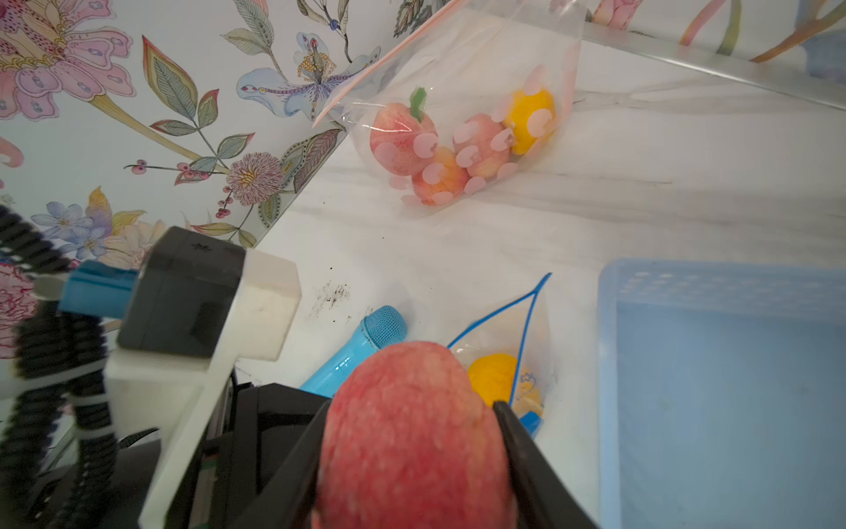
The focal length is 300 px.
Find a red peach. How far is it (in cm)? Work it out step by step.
Pixel: (403, 138)
Opposite edges: (371, 127), (432, 153)
Apparent span = √((432 - 371)² + (153 - 127)²) = 66 px
Actual span ≈ 6.1 cm
Distance from the camera = focal length · actual span / apparent span = 300 · 6.1 / 66 = 27.7 cm
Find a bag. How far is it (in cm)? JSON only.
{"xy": [477, 127], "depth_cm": 28.8}
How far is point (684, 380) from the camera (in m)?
0.241
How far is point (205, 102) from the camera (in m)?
0.390
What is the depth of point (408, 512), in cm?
6.0
